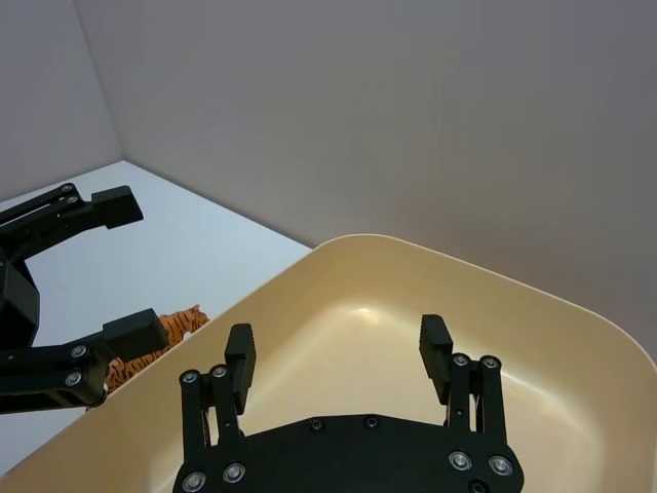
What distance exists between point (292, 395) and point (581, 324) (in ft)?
0.712

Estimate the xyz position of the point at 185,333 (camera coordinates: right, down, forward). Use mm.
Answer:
(-117, 70, 323)

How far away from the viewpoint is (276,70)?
38.6 centimetres

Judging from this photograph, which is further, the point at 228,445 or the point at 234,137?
the point at 234,137

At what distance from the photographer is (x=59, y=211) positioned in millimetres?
200

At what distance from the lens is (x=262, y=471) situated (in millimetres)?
103

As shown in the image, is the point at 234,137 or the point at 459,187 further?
the point at 234,137

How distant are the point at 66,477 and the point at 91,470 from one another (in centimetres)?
1.4

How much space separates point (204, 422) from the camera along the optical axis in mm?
138

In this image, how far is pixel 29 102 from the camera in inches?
23.23

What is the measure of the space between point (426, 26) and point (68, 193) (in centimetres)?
25.1

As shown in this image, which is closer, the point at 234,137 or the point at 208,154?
the point at 234,137

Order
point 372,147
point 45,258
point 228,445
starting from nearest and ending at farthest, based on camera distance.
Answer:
point 228,445, point 372,147, point 45,258

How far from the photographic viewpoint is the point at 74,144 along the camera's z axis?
65.8 cm

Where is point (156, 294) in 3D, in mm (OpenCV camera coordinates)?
(-188, 51, 433)

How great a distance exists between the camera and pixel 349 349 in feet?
1.154

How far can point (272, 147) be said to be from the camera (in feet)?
1.446

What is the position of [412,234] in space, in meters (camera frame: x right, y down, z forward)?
(0.076, -0.011, 0.377)

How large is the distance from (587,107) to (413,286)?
18.1 centimetres

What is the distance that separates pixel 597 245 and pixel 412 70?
0.184 metres

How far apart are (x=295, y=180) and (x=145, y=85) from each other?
0.277m

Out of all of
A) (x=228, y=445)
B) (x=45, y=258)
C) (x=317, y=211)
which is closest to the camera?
(x=228, y=445)

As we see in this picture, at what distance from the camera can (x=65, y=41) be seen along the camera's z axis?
23.19 inches
